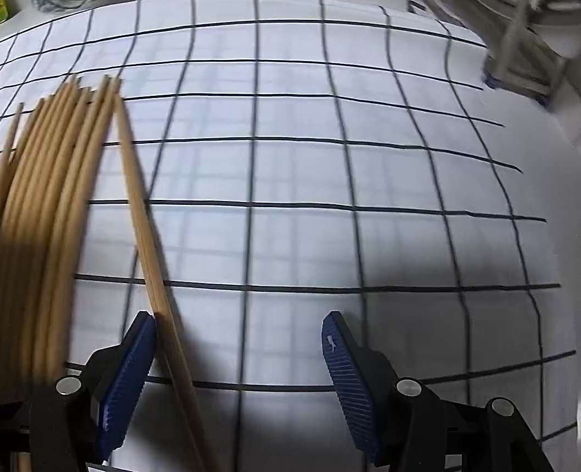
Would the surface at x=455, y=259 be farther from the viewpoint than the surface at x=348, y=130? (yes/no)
no
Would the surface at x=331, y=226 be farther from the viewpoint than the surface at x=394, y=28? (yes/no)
no
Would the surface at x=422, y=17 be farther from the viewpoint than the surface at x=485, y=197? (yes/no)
yes
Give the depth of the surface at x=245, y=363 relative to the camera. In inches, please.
4.6 in
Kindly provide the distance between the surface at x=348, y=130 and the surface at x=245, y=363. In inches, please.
5.1 in
